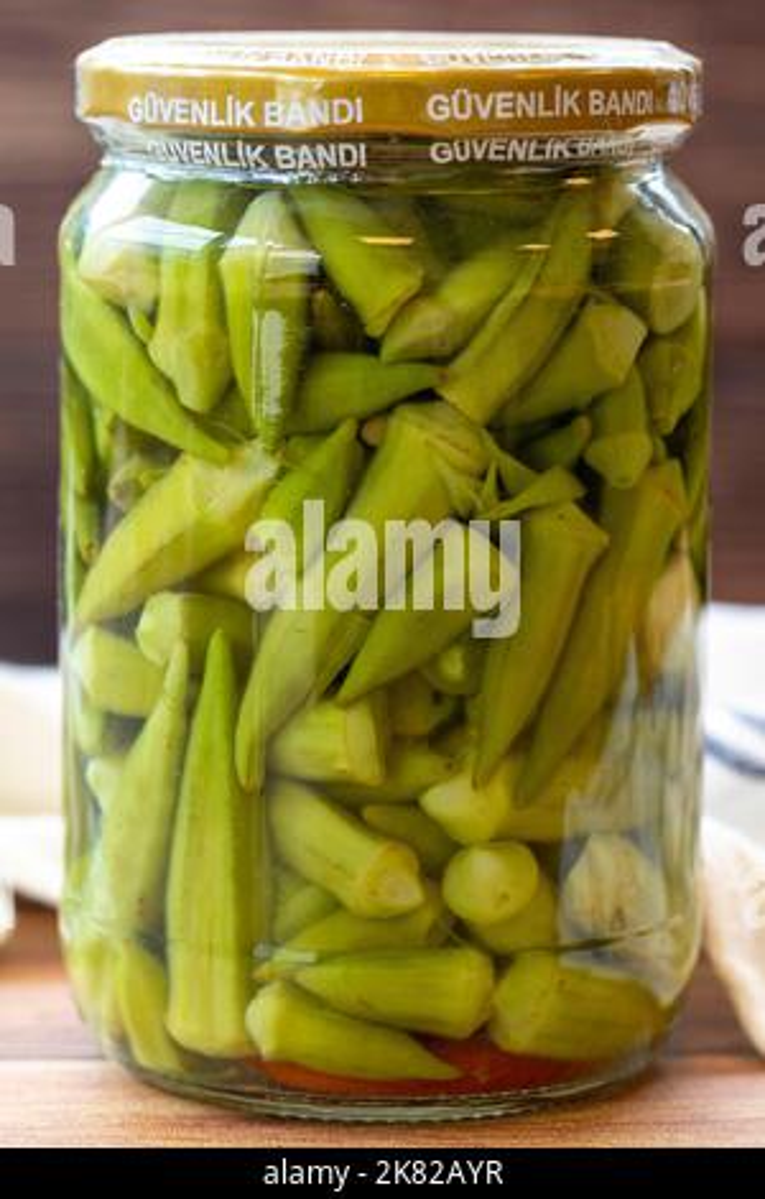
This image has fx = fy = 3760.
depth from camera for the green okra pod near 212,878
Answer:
0.521 metres
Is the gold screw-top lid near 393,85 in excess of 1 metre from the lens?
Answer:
no
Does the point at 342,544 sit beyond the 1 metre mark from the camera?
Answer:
no
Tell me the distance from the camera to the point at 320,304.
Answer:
0.504 metres
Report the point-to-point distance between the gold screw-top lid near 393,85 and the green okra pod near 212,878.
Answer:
0.113 metres
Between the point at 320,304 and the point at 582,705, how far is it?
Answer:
0.066 metres
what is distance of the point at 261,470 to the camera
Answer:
0.509 metres
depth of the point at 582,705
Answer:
0.518 metres
